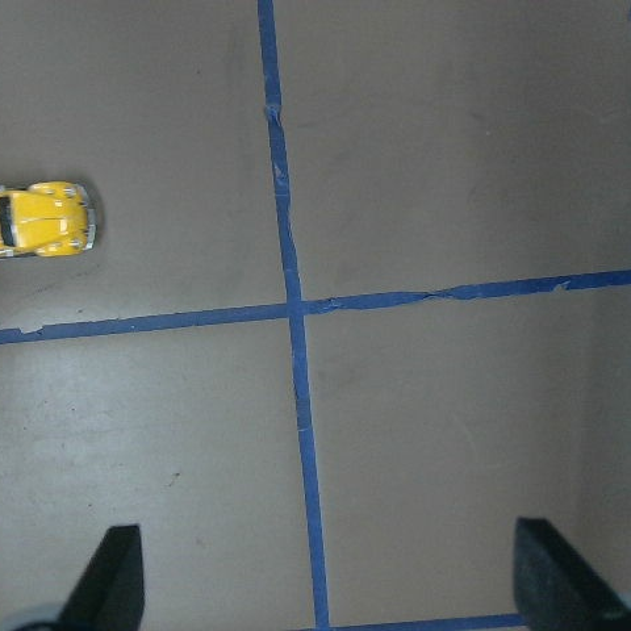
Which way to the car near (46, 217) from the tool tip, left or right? Left
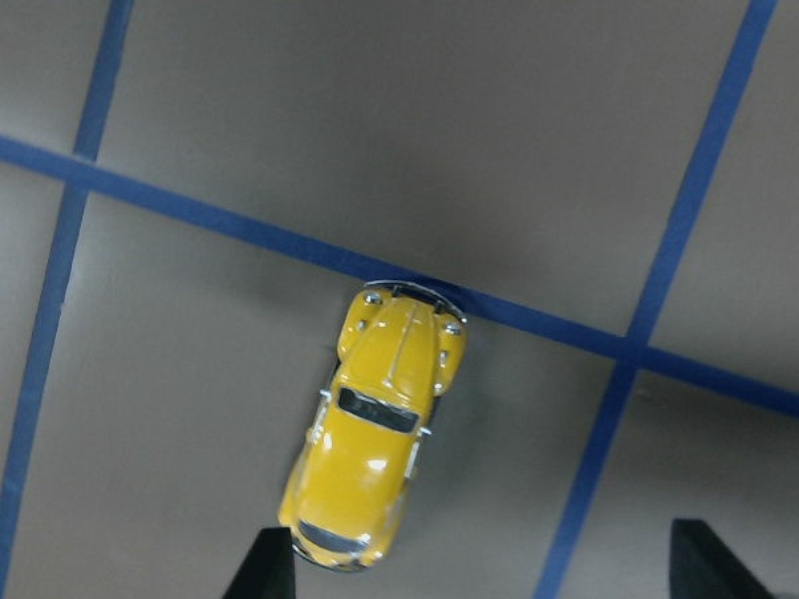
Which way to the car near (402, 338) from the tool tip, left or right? Left
